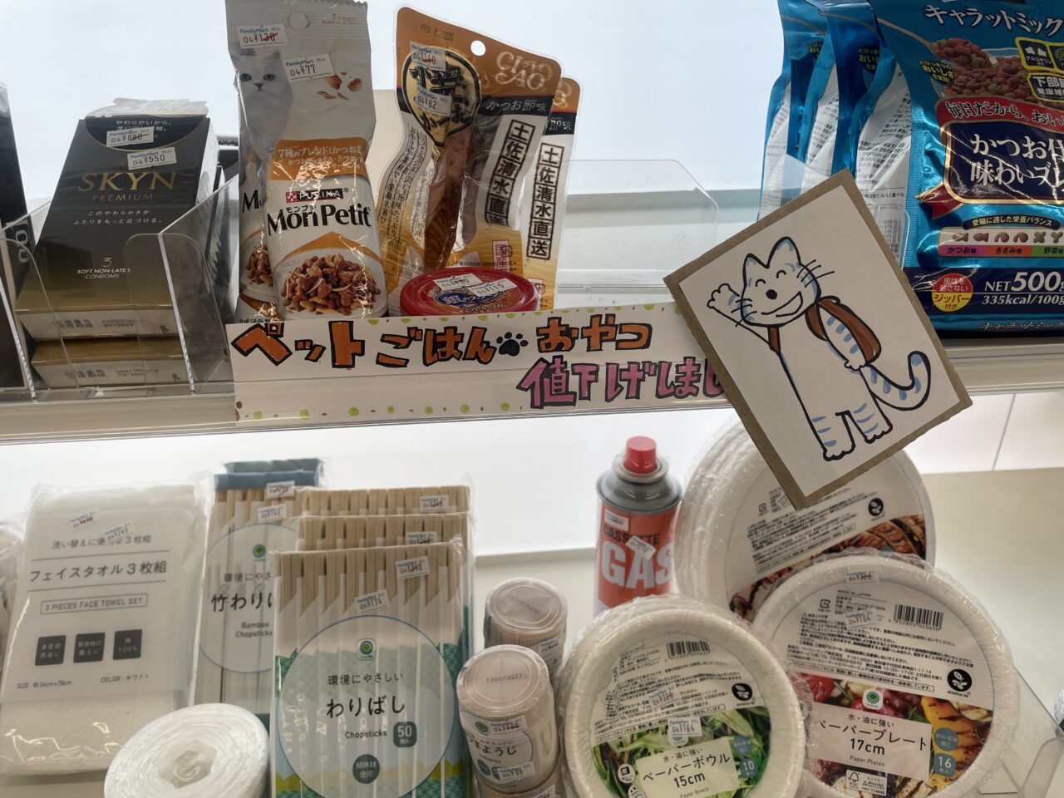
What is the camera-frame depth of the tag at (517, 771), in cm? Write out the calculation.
Edge pixels: (495, 777), (534, 769)
Real size parallel to the image plane ≈ 2.4 cm
Size in the image = √((534 - 495)² + (777 - 769)²) = 40 px
Focal length ≈ 800 px
Distance = focal length · real size / size in the image = 800 · 2.4 / 40 = 48.0 cm
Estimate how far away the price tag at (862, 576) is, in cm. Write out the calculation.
Edge pixels: (845, 578), (878, 576)
Real size parallel to the image plane ≈ 2.2 cm
Size in the image = √((878 - 845)² + (578 - 576)²) = 33 px
Distance = focal length · real size / size in the image = 800 · 2.2 / 33 = 53.3 cm
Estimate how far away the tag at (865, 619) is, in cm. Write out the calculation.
Edge pixels: (842, 620), (883, 616)
Real size parallel to the image plane ≈ 2.8 cm
Size in the image = √((883 - 842)² + (620 - 616)²) = 41 px
Distance = focal length · real size / size in the image = 800 · 2.8 / 41 = 54.6 cm
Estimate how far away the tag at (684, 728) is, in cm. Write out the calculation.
Edge pixels: (667, 730), (702, 730)
Real size parallel to the image plane ≈ 2.3 cm
Size in the image = 702 - 667 = 35 px
Distance = focal length · real size / size in the image = 800 · 2.3 / 35 = 52.6 cm
